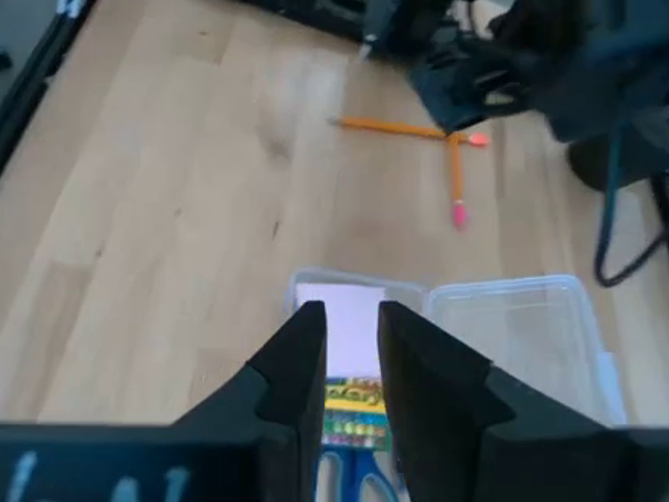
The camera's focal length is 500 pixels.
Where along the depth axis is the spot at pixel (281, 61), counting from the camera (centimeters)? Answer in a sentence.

It's roughly 55.1 cm from the lens.

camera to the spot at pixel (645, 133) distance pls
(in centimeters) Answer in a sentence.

I'd estimate 55.4 cm.

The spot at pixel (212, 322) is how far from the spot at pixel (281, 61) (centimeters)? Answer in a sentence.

It's about 31.5 cm.

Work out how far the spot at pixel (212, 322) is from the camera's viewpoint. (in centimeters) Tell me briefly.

Close to 39.8 cm.

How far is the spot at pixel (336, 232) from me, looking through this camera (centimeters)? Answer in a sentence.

The camera is 47.7 cm from the spot at pixel (336, 232).

